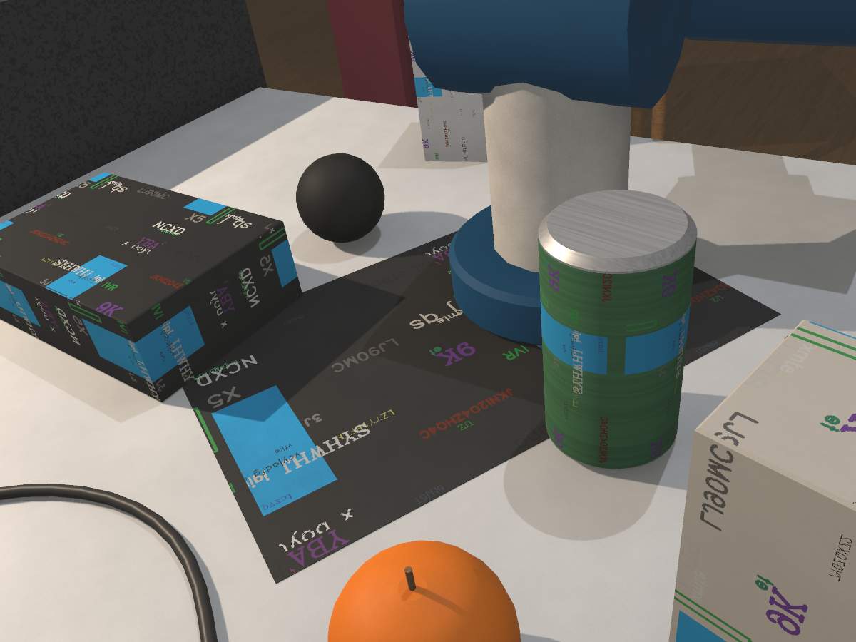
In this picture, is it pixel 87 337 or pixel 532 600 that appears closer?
pixel 532 600

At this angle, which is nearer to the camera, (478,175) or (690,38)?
(690,38)

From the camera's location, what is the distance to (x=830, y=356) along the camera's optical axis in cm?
18.5

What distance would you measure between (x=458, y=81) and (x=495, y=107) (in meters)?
0.025

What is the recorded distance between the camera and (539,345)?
453 mm

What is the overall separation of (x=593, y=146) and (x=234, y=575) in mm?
282

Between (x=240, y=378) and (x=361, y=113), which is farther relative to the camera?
(x=361, y=113)

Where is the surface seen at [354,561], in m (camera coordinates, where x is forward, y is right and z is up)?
(0.344, -0.034, -0.110)

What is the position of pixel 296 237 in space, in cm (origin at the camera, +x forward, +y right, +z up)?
(60.0, -10.5, 6.7)

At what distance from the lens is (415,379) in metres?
0.441

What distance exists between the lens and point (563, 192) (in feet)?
1.369

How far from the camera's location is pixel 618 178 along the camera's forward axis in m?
0.426

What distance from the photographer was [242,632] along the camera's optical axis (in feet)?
1.057

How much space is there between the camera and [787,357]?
18.6cm

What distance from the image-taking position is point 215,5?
2.741 feet

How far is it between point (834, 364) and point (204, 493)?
30.8 centimetres

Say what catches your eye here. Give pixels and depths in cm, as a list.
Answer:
- ball (340, 197): 53.8 cm

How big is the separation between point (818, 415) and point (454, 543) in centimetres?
20.8
